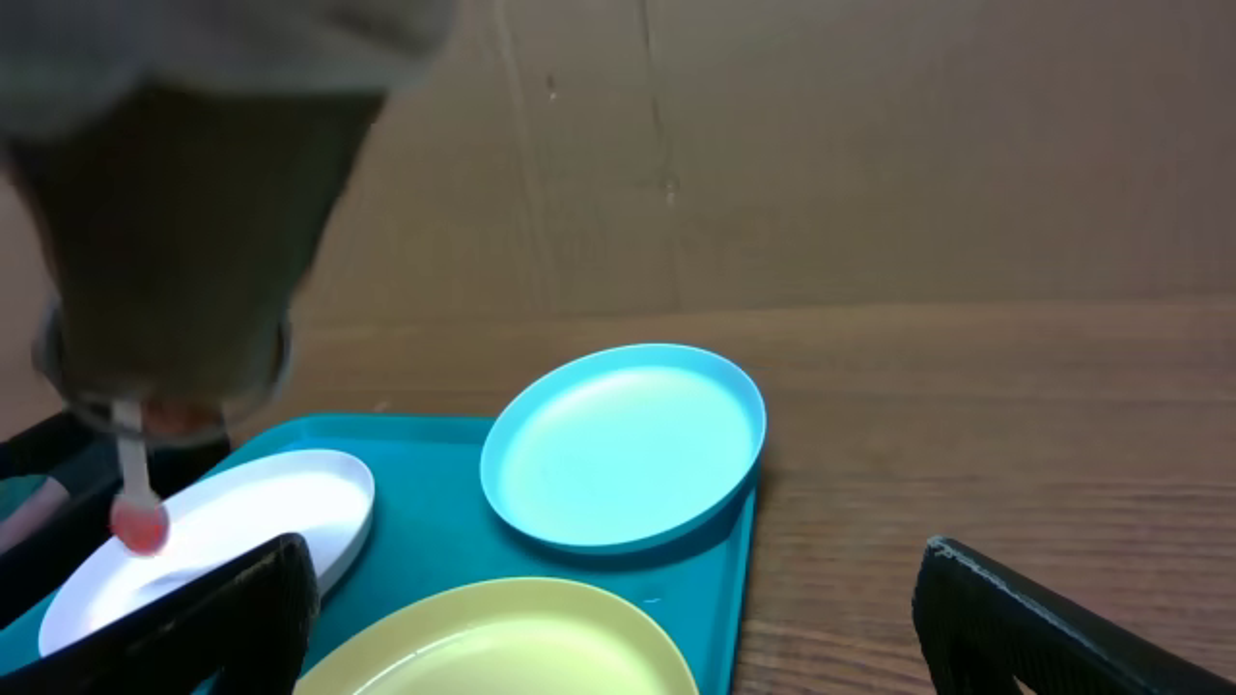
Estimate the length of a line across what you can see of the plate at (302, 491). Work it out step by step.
True size: about 18.4 cm
Edge pixels: (74, 574), (372, 508)
Apparent size = sqrt((372 - 74)^2 + (574 - 508)^2) = 305 px
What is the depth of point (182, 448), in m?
0.492
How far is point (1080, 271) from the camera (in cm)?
52.6
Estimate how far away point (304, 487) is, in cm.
44.3
